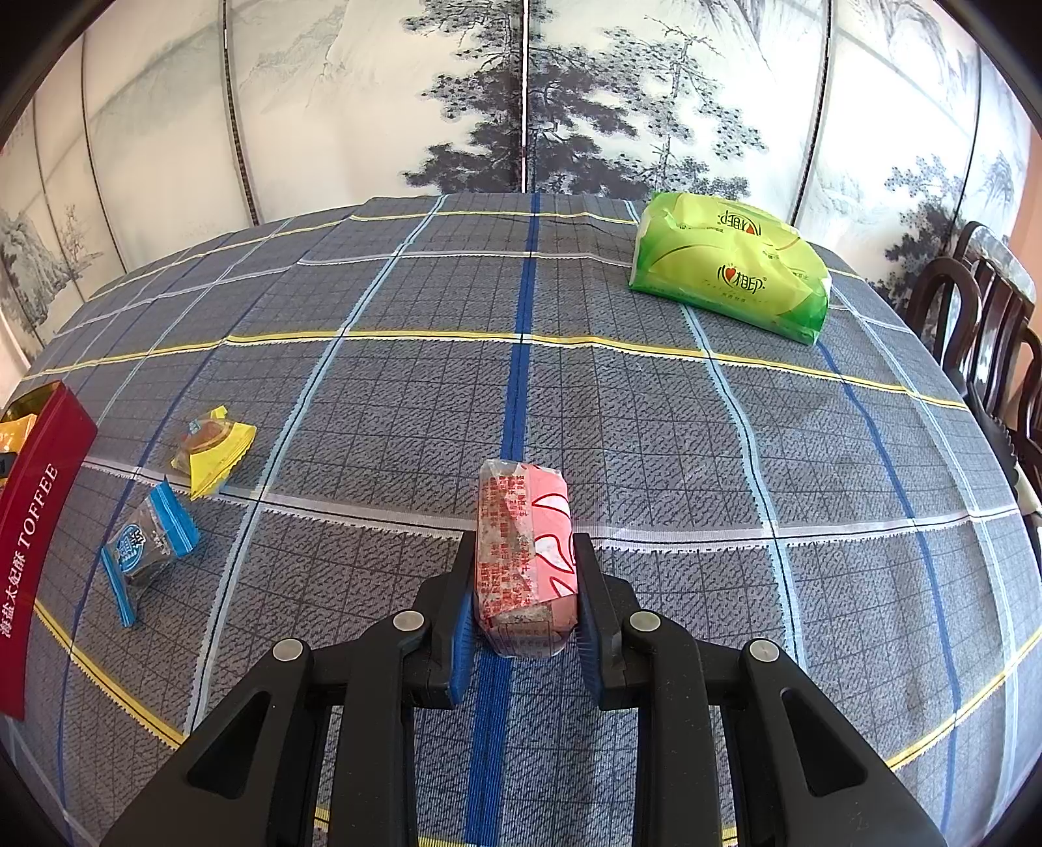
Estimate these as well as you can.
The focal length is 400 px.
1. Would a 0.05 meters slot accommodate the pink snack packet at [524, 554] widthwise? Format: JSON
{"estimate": true}
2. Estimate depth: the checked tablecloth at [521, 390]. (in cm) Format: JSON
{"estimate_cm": 17.9}
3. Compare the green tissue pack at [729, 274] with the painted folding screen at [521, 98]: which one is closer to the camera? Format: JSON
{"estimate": "green tissue pack"}
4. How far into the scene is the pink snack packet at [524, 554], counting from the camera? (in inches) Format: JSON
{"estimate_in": 3.8}
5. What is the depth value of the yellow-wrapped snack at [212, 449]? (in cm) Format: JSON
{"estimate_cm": 12.9}
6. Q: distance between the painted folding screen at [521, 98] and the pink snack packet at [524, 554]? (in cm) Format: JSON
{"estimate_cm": 57.4}
